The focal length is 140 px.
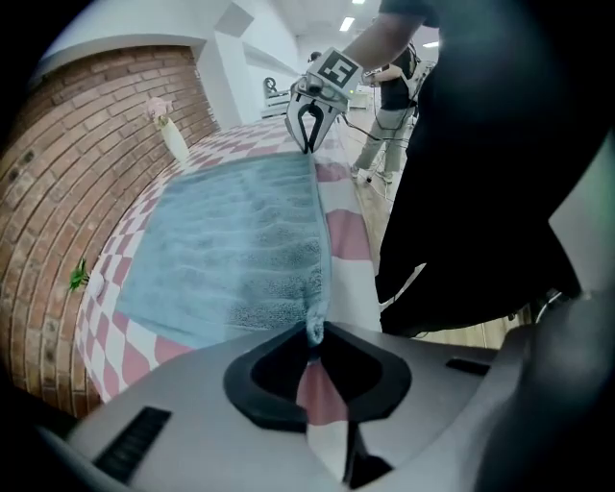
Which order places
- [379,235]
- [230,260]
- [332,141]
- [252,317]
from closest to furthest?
[252,317], [230,260], [332,141], [379,235]

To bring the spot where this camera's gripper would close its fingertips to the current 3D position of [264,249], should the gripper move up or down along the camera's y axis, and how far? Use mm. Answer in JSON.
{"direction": "up", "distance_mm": 53}

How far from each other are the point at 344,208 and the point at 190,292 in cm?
20.9

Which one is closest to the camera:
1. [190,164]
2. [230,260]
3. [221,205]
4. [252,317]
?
[252,317]

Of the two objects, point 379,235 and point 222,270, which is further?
point 379,235

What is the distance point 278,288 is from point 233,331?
6.2 cm

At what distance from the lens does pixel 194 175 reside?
28.3 cm

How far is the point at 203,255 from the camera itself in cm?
15.5

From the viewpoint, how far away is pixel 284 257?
0.146 m

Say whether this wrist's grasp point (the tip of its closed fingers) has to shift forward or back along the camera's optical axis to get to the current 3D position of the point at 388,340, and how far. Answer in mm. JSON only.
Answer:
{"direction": "back", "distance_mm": 42}

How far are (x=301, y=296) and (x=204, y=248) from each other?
5.44 inches

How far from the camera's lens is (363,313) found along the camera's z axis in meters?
0.117

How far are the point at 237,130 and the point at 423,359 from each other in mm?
935

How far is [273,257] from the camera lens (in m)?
0.147

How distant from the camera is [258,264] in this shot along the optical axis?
0.475ft

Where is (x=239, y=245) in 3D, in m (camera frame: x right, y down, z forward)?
(-0.081, -0.004, 0.156)

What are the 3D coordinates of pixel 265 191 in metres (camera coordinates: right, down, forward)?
(-0.069, -0.088, 0.208)

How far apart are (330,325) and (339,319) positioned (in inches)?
0.89

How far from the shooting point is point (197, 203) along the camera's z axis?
0.216 metres

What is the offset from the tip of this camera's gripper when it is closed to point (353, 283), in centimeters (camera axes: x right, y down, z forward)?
(3.2, -2.0, 2.2)

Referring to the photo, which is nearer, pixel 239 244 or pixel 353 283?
pixel 353 283

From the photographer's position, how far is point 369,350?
61mm

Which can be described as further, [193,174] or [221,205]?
[193,174]

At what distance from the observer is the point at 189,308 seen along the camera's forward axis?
0.129 metres

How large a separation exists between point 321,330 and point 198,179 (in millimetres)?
386

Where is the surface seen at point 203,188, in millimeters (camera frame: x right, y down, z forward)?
(-215, -121, 239)

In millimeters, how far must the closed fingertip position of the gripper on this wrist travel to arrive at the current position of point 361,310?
38
